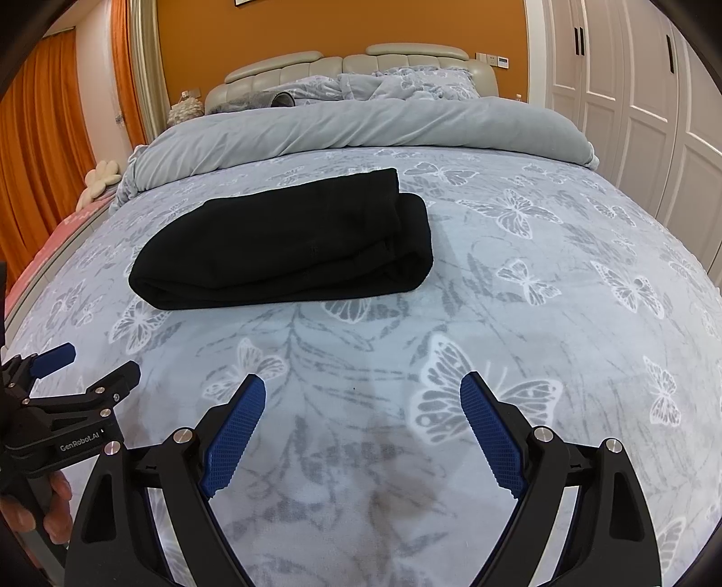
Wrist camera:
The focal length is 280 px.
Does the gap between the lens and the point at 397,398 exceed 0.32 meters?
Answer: No.
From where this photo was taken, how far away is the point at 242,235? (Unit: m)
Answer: ~0.266 meters.
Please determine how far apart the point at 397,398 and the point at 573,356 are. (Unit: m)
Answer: ~0.157 meters.
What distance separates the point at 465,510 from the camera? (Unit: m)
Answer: ~0.123 meters.
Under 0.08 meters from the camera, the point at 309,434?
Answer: No.
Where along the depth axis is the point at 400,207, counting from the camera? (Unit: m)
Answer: ~0.249 meters.
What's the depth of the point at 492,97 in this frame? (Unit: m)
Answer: ~0.659 meters.
